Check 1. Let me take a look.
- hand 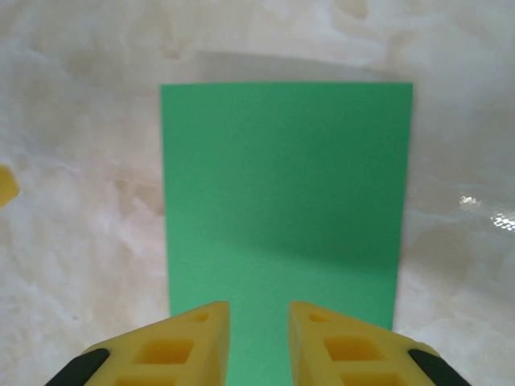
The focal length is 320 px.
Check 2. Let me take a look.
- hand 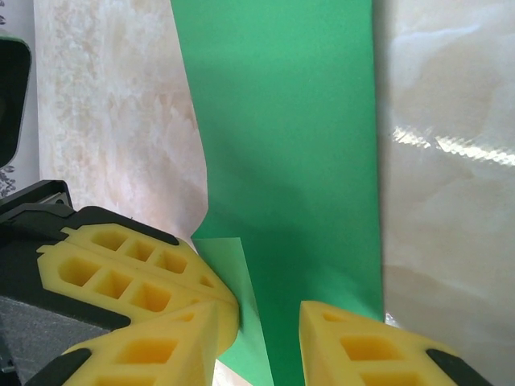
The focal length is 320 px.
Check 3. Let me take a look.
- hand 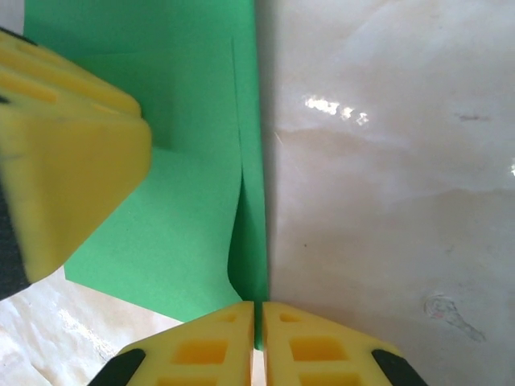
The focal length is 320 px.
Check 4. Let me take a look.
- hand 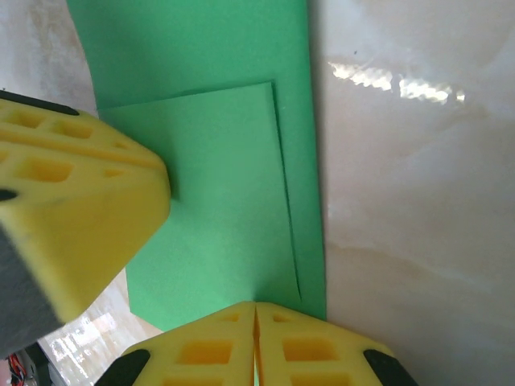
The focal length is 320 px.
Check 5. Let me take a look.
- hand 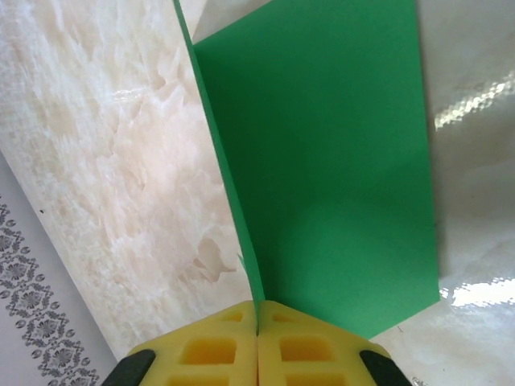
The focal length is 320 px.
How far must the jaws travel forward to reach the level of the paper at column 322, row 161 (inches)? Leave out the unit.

1.3

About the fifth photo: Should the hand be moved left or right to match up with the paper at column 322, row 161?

right

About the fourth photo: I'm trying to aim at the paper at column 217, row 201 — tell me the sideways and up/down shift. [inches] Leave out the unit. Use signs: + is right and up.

-0.5, 1.3

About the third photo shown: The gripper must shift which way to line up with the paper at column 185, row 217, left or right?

left

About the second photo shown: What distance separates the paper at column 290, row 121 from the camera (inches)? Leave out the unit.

4.6

